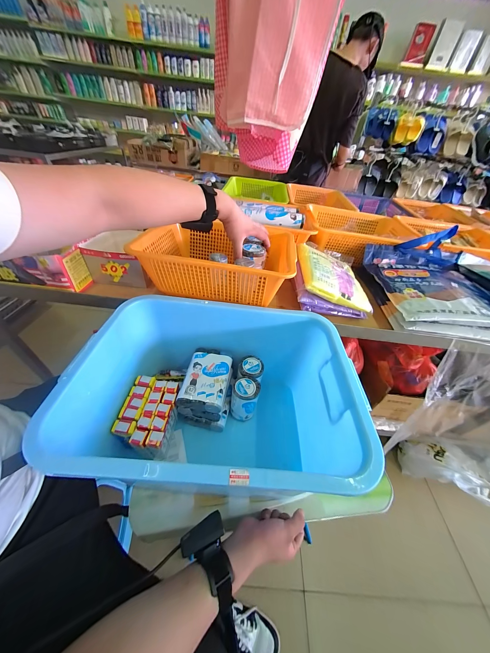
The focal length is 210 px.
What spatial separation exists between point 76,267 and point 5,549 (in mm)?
492

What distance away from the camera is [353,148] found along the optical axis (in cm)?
189.1

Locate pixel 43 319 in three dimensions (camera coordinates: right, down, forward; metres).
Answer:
(-1.300, -0.048, 1.379)

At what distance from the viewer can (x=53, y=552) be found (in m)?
0.311

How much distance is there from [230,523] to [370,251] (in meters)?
0.792

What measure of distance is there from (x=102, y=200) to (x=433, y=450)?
4.289ft

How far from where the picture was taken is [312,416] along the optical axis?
0.473 metres

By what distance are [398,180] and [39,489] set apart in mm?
2597

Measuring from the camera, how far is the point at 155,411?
0.449 metres

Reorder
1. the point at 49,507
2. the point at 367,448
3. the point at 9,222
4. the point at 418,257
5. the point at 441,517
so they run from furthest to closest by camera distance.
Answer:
the point at 441,517 > the point at 418,257 > the point at 49,507 > the point at 367,448 > the point at 9,222

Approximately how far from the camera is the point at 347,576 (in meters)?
0.745

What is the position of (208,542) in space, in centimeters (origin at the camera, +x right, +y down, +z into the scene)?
(-5.9, 34.7, 34.3)

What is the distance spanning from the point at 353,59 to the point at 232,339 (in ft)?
5.470

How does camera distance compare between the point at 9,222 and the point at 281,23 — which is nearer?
the point at 9,222

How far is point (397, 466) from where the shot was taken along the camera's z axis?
96.5 cm

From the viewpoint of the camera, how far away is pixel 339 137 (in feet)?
4.105

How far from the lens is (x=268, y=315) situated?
493 mm

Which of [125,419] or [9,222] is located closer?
[9,222]

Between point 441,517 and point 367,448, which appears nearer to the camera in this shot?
point 367,448

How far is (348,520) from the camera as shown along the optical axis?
1.047 m

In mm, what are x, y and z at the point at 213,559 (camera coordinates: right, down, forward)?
(-48, 360, 328)

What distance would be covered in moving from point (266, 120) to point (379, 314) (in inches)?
22.08

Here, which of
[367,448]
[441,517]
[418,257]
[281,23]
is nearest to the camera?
[367,448]
